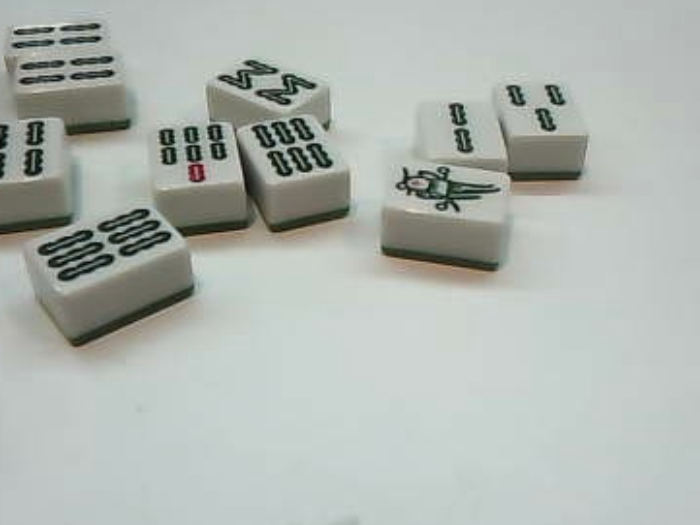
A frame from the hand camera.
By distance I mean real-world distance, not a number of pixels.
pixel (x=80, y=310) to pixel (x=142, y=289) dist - 2cm
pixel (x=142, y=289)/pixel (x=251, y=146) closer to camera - pixel (x=142, y=289)
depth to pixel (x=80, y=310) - 27cm
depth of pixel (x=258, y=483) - 24cm
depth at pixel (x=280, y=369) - 27cm
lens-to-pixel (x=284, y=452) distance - 25cm
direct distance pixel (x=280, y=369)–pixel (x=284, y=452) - 3cm
